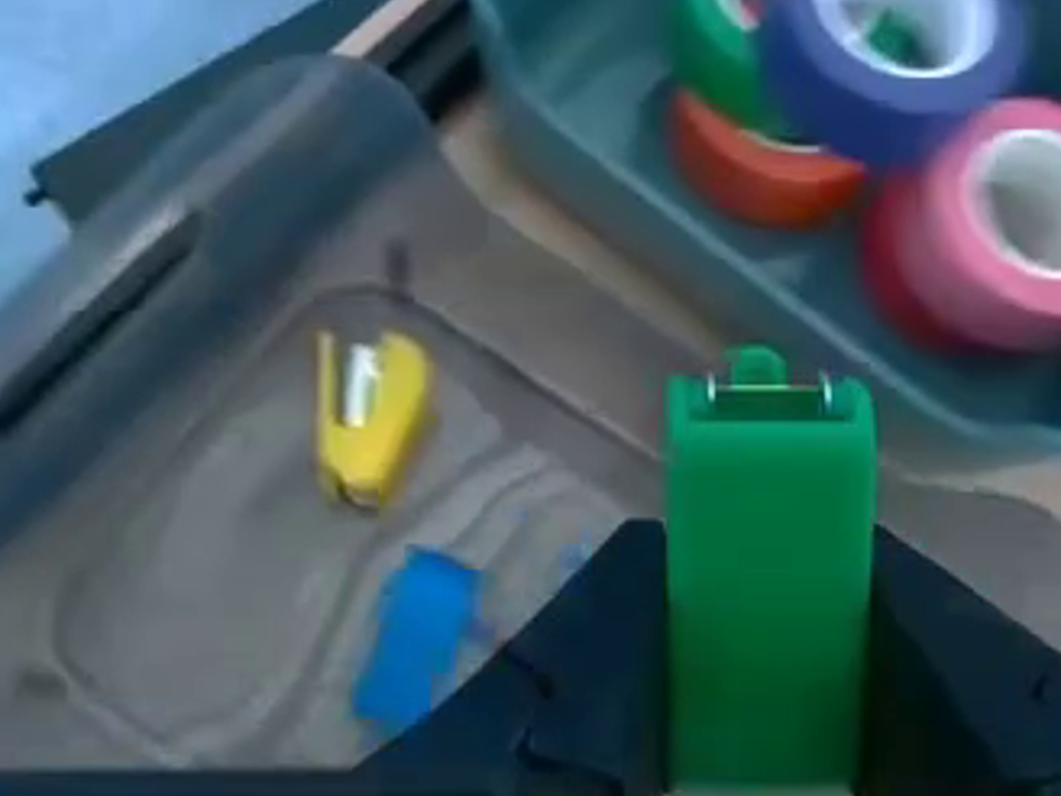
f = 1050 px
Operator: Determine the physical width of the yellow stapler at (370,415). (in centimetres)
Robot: 2.6 cm
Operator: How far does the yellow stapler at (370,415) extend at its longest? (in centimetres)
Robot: It measures roughly 4.0 cm.
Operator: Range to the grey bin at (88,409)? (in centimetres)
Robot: 23.7 cm or so.
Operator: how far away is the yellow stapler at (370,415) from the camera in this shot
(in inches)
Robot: 9.8 in, roughly.
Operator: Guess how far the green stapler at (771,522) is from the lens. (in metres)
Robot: 0.088 m from the camera.
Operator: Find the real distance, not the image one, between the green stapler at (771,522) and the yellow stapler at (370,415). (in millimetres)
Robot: My estimate is 178 mm.
